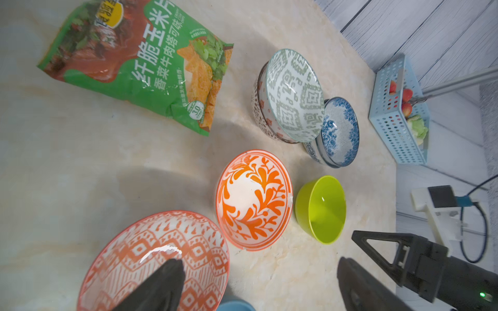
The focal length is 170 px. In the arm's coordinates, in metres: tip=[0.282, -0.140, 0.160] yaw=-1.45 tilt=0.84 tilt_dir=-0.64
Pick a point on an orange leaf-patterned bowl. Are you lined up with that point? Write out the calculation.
Orange leaf-patterned bowl: at (255, 186)
Where the gripper would land if lowered straight down: (190, 223)
Offset right in the image ~ 0.098 m
Offset up in the image ~ 0.034 m
Image right, in the arm's axes = (cos(yaw), sin(yaw)) = (cos(-1.45), sin(-1.45)) = (0.121, -0.993)
Image up, in the arm's axes = (-sin(yaw), cos(yaw)) = (0.993, 0.121)
Move = offset right * image right + offset up * image up = 0.098 * (0.121, -0.993) + 0.034 * (0.993, 0.121) = (0.046, -0.093) m
Target = tip + move = (0.282, -0.140) + (0.046, -0.093) = (0.328, -0.233) m
Distance to move = sqrt(0.046**2 + (-0.093)**2) = 0.104 m
Lined up (within 0.02 m)? 0.104 >= 0.02, so no
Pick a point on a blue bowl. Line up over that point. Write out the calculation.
Blue bowl: at (339, 136)
Where the gripper would land if lowered straight down: (190, 223)
Offset right in the image ~ 0.288 m
Offset up in the image ~ 0.124 m
Image right, in the arm's axes = (cos(yaw), sin(yaw)) = (cos(-1.45), sin(-1.45)) = (0.121, -0.993)
Image up, in the arm's axes = (-sin(yaw), cos(yaw)) = (0.993, 0.121)
Move = offset right * image right + offset up * image up = 0.288 * (0.121, -0.993) + 0.124 * (0.993, 0.121) = (0.158, -0.271) m
Target = tip + move = (0.282, -0.140) + (0.158, -0.271) = (0.440, -0.411) m
Distance to move = sqrt(0.158**2 + (-0.271)**2) = 0.314 m
Lined up to begin with (within 0.02 m)? 0.314 >= 0.02, so no
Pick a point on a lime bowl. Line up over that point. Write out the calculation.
Lime bowl: at (320, 201)
Where the gripper would land if lowered straight down: (190, 223)
Offset right in the image ~ 0.262 m
Offset up in the image ~ 0.002 m
Image right, in the arm's axes = (cos(yaw), sin(yaw)) = (cos(-1.45), sin(-1.45)) = (0.121, -0.993)
Image up, in the arm's axes = (-sin(yaw), cos(yaw)) = (0.993, 0.121)
Move = offset right * image right + offset up * image up = 0.262 * (0.121, -0.993) + 0.002 * (0.993, 0.121) = (0.034, -0.260) m
Target = tip + move = (0.282, -0.140) + (0.034, -0.260) = (0.316, -0.400) m
Distance to move = sqrt(0.034**2 + (-0.260)**2) = 0.262 m
Lined up to begin with (within 0.02 m)? 0.262 >= 0.02, so no
